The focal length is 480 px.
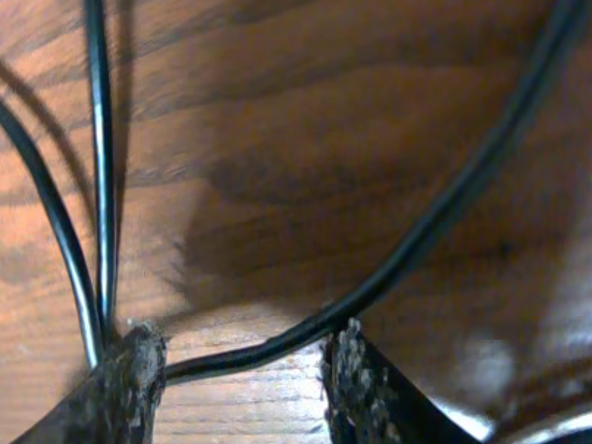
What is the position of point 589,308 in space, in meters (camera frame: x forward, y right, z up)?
(0.085, 0.047, -0.014)

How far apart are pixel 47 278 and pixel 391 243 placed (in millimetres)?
92

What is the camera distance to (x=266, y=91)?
0.090 metres

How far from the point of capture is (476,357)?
0.093 metres

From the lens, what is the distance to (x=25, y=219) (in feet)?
0.393

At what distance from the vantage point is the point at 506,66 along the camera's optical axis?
0.078 m

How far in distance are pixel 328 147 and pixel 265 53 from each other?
0.021m

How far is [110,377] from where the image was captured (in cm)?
7.5

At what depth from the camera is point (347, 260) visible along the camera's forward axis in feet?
0.313

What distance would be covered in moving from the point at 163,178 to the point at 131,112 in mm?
16

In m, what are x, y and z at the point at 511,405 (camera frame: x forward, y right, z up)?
(0.094, 0.039, -0.033)

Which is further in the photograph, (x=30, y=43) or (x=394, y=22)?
(x=30, y=43)

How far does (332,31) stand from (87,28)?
0.053m

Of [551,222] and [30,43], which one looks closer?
[551,222]

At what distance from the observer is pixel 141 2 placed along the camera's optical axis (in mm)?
92

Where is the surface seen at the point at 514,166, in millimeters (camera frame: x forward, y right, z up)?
(82, 35, 9)

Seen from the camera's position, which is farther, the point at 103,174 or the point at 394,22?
the point at 103,174

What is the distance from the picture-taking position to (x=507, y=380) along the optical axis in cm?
9.3

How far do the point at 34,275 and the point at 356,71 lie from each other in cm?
10.1

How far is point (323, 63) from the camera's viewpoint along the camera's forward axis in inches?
3.36

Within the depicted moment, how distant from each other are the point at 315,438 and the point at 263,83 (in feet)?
0.258
